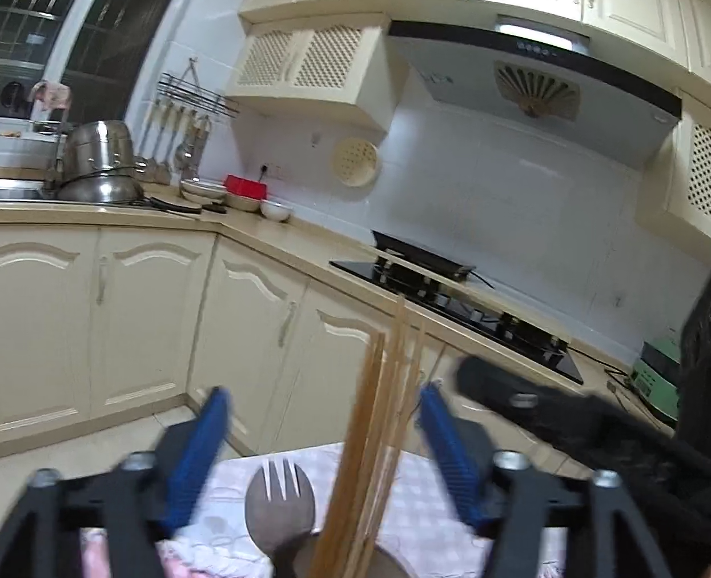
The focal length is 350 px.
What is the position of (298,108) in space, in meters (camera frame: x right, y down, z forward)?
(-0.238, -0.813, 1.421)

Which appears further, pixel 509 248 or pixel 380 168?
pixel 380 168

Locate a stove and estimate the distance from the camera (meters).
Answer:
(458, 302), 0.928 meters

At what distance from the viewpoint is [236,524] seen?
0.232 m

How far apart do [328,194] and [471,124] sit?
2.362ft

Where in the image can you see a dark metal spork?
(280, 508)

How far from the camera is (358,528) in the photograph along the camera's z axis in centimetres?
15.1

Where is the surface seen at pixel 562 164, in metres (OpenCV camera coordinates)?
(0.806, -0.481, 1.127)

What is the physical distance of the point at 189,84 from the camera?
4.204ft

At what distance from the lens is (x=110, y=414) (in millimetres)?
955

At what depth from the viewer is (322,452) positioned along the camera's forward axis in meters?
0.365

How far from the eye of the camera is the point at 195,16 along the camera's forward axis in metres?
1.113

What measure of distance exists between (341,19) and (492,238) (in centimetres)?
108.5

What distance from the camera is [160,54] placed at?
1.109 metres

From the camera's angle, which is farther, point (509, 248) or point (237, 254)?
point (509, 248)

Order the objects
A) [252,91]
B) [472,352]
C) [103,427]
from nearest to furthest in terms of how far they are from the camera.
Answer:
[472,352]
[103,427]
[252,91]

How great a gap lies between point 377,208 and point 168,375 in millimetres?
1088

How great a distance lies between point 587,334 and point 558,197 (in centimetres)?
51.9

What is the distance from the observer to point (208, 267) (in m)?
1.142
